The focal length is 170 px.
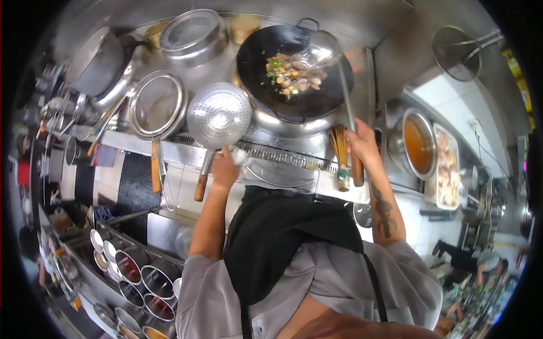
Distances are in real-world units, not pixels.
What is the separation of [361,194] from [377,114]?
0.414m

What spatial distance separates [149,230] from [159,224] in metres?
0.139

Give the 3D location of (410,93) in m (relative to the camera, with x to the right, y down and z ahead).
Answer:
(0.585, -0.335, 0.506)

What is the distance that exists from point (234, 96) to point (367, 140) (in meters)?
0.516

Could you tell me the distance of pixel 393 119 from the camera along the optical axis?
638 millimetres

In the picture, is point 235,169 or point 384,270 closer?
point 384,270

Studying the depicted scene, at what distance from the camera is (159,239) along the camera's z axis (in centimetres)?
108.6

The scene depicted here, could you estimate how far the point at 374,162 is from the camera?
0.354 meters

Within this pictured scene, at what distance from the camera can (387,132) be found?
2.098 ft

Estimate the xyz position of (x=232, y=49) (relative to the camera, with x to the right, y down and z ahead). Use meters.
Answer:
(-0.210, -0.634, 0.711)

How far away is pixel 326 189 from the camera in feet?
2.173

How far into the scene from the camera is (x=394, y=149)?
23.04 inches

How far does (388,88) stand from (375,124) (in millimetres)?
197

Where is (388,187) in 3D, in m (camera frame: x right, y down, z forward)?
(0.278, 0.036, 0.351)

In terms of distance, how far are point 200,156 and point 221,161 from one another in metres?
0.144

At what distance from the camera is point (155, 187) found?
49.4cm

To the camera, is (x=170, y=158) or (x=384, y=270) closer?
(x=384, y=270)

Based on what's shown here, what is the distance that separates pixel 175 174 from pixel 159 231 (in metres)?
0.529

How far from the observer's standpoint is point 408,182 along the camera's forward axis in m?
0.651

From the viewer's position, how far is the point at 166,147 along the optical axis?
619 mm
